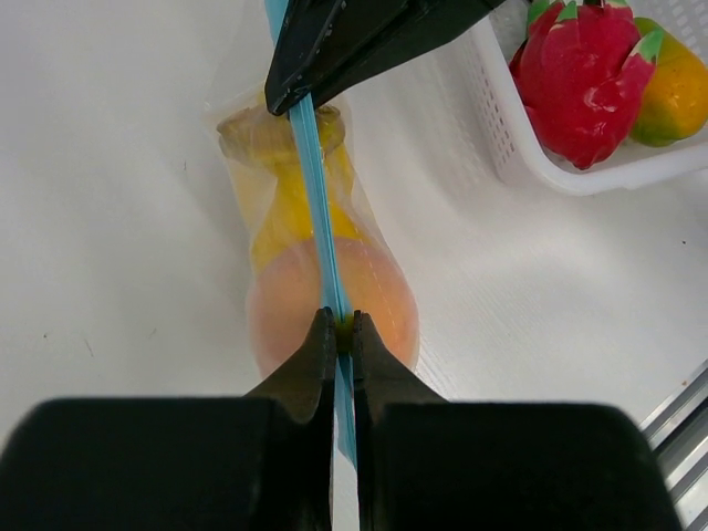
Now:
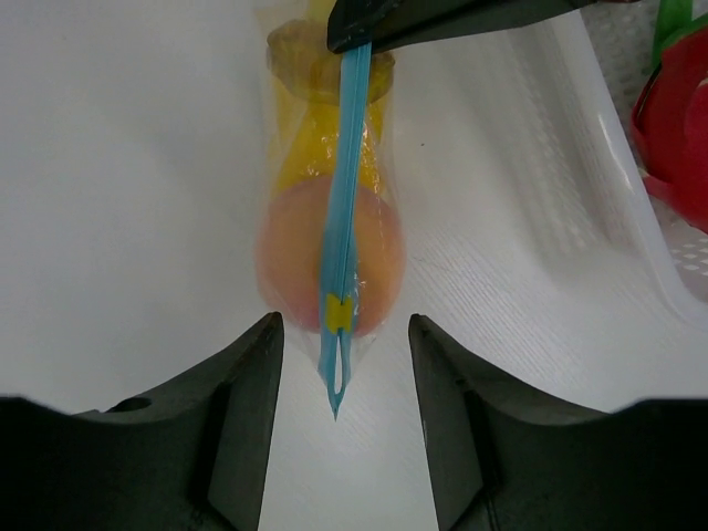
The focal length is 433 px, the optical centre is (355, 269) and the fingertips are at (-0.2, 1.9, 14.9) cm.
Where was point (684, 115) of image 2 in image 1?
[541, 51]
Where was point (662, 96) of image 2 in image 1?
[528, 49]
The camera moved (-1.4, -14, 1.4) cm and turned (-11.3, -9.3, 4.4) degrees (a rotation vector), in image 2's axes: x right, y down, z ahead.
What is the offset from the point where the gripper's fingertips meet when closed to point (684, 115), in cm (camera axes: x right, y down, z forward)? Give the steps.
In image 1: (541, 51)
Lens distortion: small
With the camera's turn undone = (541, 51) rotated by (11.3, 9.3, -4.4) degrees = (641, -120)
Shift in y = -120 - 115 = -235 px
Pixels from centre = -120 - 269 = -389 px
Depth = (focal length * move down - pixels from centre * move ahead) / shift = (433 * (-14) - (-389) * 1.4) / (-235) = (-6062 - (-544.6)) / (-235) = -5517.4 / (-235) = 23.5 cm
Right of the camera ≈ 18.1 cm
Down from the camera ≈ -8.5 cm
From the fingertips = (right, down, depth) - fingertips = (18.1, -8.5, 23.5) - (-0.2, 1.9, 14.9) = (18.3, -10.4, 8.6) cm
Would closing now pinch that exact spot? no
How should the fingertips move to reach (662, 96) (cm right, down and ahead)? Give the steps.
In image 1: (528, 49)
Lens distortion: small
With the camera's turn undone = (528, 49) rotated by (11.3, 9.3, -4.4) degrees = (624, -119)
Shift in y = -119 - 96 = -215 px
Pixels from centre = -119 - 269 = -388 px
Depth = (focal length * move down - pixels from centre * move ahead) / shift = (433 * (-14) - (-388) * 1.4) / (-215) = (-6062 - (-543.2)) / (-215) = -5518.8 / (-215) = 25.7 cm
Right of the camera ≈ 18.5 cm
Down from the camera ≈ -10.4 cm
From the fingertips = (right, down, depth) - fingertips = (18.5, -10.4, 25.7) - (-0.2, 1.9, 14.9) = (18.7, -12.3, 10.8) cm
Would closing now pinch that exact spot? no
